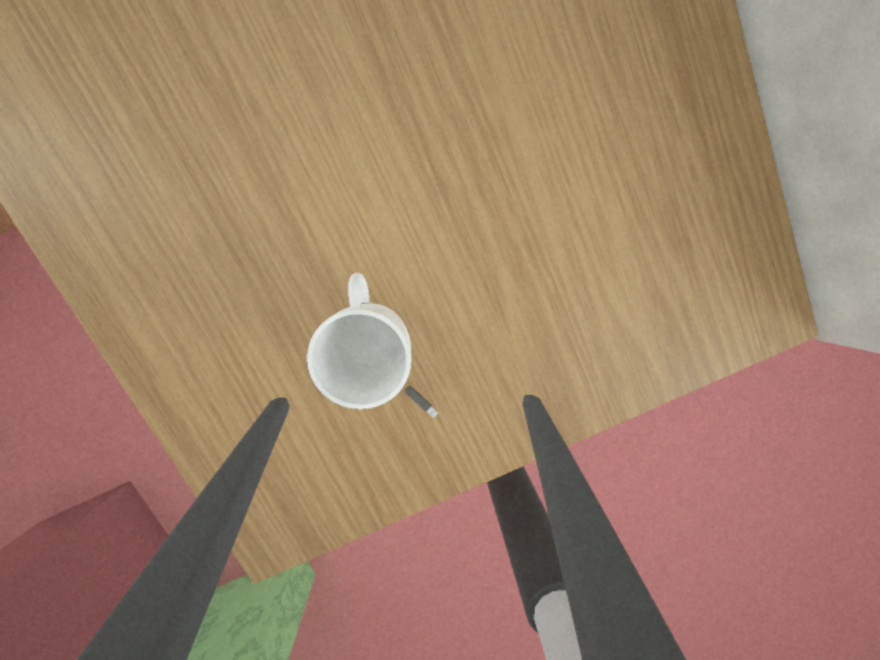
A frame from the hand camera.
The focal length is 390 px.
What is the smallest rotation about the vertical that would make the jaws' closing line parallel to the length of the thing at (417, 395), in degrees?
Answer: ~46 degrees
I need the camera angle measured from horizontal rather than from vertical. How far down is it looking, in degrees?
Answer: ~79 degrees
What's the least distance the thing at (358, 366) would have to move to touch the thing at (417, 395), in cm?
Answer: ~3.3 centimeters
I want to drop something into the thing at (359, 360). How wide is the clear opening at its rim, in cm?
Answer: ~8.7 centimeters
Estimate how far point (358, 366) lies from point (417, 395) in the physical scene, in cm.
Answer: ~7.9 centimeters
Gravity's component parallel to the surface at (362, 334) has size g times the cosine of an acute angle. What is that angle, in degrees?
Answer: ~90 degrees
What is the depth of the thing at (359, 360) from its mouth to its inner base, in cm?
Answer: ~10.3 centimeters
